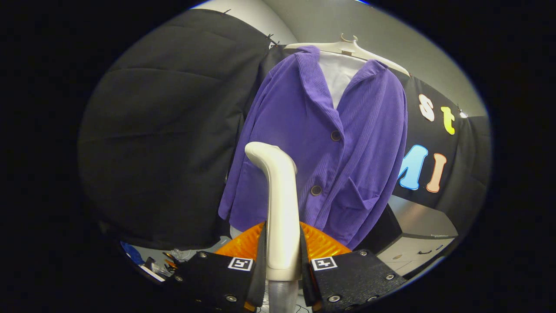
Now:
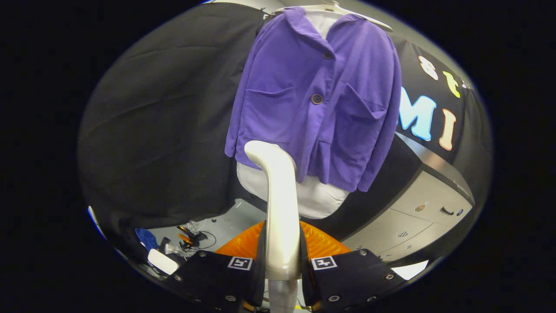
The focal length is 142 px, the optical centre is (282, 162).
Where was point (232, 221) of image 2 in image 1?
hidden
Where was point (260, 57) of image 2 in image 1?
[263, 123]
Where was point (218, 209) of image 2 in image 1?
[203, 243]
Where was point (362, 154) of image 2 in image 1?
[349, 232]
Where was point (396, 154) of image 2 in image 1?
[382, 221]
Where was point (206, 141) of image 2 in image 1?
[196, 182]
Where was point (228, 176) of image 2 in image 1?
[215, 217]
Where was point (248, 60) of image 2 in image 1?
[249, 121]
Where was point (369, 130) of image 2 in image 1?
[359, 214]
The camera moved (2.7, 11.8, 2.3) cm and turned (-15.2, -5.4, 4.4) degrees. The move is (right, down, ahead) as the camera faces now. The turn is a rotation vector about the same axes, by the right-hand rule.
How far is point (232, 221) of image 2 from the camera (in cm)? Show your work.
Match in image 1: hidden, so can't triangulate
Estimated depth ≈ 113.4 cm
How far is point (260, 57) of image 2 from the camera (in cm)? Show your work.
Match in image 1: (263, 123)
Lens distortion: too large to triangulate
Estimated depth ≈ 25.7 cm
